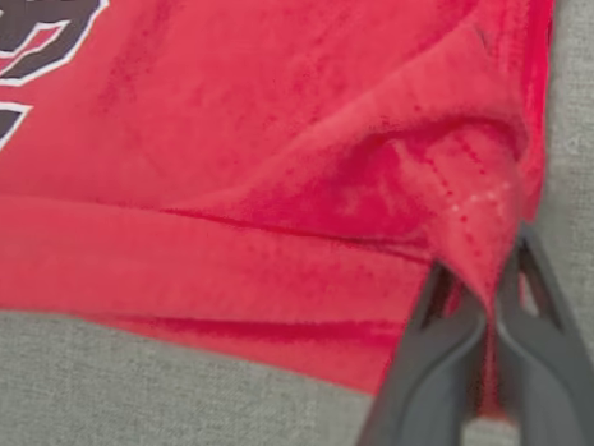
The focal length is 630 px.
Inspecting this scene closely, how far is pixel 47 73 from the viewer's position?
0.764 feet

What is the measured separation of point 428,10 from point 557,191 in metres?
0.067

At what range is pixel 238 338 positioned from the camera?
182 mm

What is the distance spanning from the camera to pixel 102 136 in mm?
216

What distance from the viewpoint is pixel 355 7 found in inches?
7.58

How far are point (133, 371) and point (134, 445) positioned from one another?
0.021m

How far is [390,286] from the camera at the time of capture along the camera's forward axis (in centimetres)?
14.8

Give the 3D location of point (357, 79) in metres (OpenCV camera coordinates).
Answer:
(0.017, -0.042, 0.185)

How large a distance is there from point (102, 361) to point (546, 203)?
14.2cm

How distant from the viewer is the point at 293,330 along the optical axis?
0.170m

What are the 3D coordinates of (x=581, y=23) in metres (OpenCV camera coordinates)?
(0.078, -0.056, 0.161)

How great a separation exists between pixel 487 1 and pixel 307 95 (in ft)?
0.196

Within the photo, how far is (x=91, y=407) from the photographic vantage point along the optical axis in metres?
0.214

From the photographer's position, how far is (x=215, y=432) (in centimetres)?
19.2

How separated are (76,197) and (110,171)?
0.012 metres

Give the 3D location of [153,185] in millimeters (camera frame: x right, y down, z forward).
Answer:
(-41, -11, 205)

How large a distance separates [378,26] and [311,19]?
0.022m

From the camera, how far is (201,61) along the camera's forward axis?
0.210m
